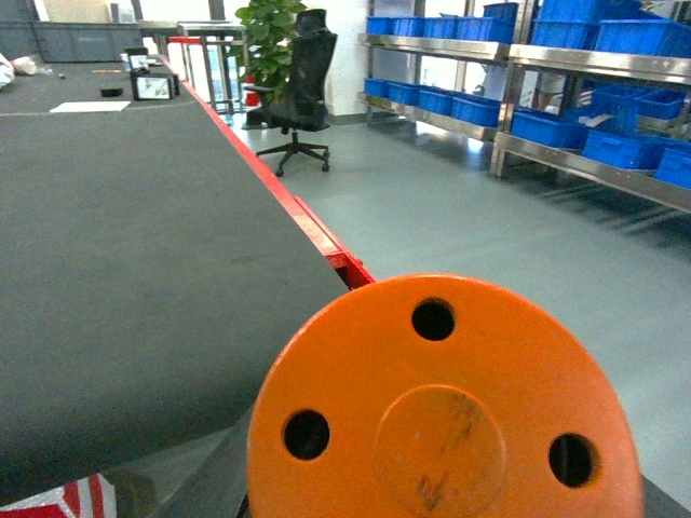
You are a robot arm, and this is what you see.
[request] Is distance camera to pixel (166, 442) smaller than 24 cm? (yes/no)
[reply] No
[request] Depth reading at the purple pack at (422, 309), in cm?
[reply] No purple pack in view
